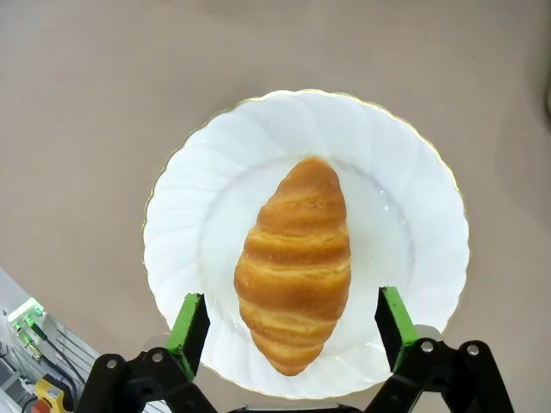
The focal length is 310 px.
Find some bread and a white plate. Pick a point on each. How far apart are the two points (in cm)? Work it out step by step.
Bread: pixel (294, 262), depth ≈ 16.3 cm
White plate: pixel (413, 198), depth ≈ 17.5 cm
Offset in the image plane ≈ 8.1 cm
Depth offset = 17.5 - 16.3 = 1.2 cm
Distance = √(offset in the image plane² + depth offset²) = √(8.1² + 1.2²) = 8.2 cm
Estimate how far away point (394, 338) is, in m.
0.104
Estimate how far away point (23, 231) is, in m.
0.241
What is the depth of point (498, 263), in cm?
18.8
